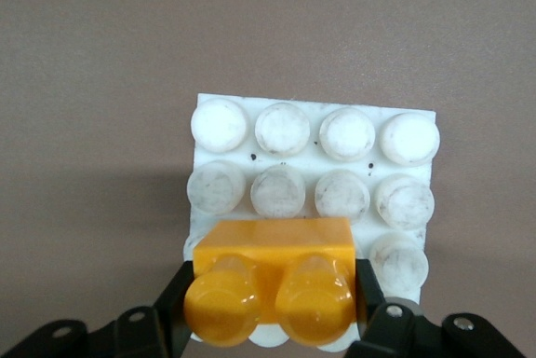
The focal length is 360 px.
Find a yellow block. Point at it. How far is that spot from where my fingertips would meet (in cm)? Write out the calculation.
Where the fingertips would meet: pixel (278, 274), depth ~ 16.4 cm
Yellow block: pixel (263, 271), depth ~ 13.5 cm
Ahead = object depth - fingertip depth = 13.5 - 16.4 = -2.9 cm
Right of the fingertips ~ -0.3 cm
Down from the fingertips ~ -1.2 cm
Straight-line distance = sqrt(ahead**2 + right**2 + down**2) = sqrt((-2.9)**2 + (-0.3)**2 + (-1.2)**2) = 3.2 cm
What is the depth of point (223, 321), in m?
0.118
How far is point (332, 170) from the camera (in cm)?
18.8
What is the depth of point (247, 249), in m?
0.136
